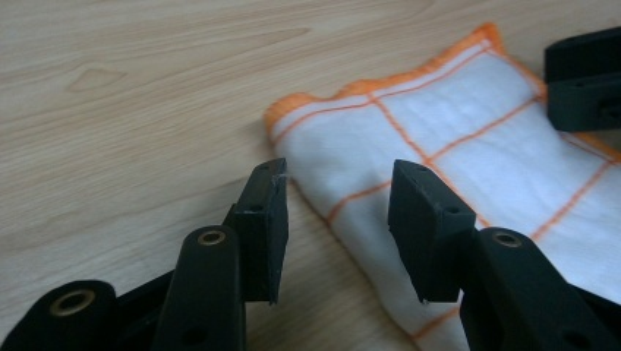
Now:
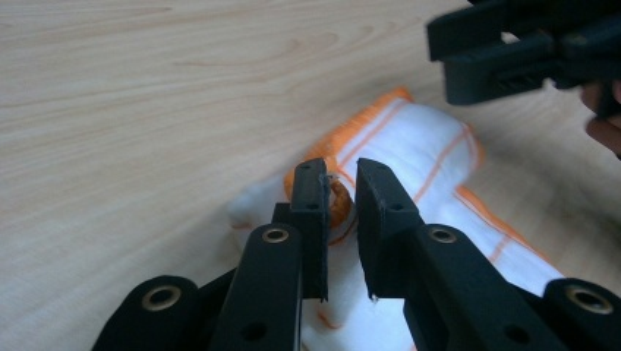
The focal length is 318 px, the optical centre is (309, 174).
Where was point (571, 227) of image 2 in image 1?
out of view
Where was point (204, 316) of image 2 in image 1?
on the gripper
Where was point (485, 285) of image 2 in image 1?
on the gripper
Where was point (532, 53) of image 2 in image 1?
moved
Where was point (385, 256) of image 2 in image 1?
on the gripper
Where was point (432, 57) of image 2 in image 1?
moved
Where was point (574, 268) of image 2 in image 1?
out of view
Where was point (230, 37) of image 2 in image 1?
[390, 71]
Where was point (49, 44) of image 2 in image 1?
[169, 101]
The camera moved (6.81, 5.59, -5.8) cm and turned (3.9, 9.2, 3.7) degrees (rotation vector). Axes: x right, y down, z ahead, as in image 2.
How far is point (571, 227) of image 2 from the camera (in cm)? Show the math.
Match in image 1: out of view, so can't triangulate
Estimated depth ≈ 21.7 cm
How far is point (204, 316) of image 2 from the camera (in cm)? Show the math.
Match in image 1: it moves with the camera, so can't triangulate
Estimated depth ≈ 6.0 cm
